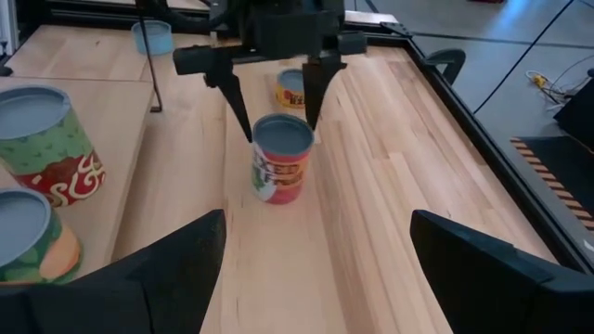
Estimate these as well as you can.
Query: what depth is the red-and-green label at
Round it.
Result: The depth of the red-and-green label is 31 centimeters.
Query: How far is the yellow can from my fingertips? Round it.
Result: The distance separating the yellow can from the fingertips is 39 centimeters.
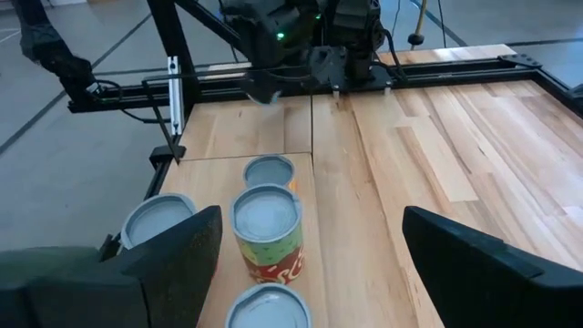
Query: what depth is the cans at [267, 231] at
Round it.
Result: The depth of the cans at [267, 231] is 26 centimeters.
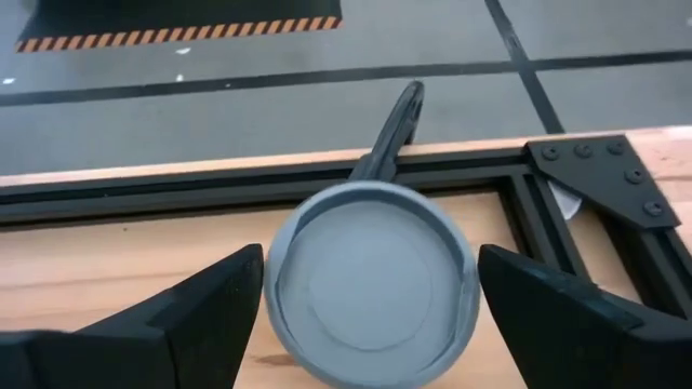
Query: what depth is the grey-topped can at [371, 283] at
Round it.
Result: The depth of the grey-topped can at [371, 283] is 11 centimeters.
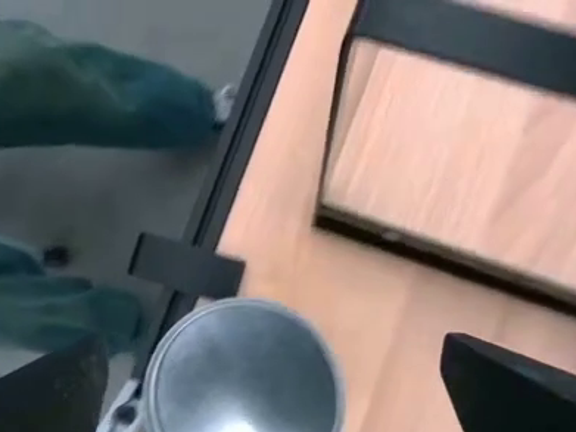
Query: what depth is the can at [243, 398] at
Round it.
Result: The depth of the can at [243, 398] is 17 centimeters.
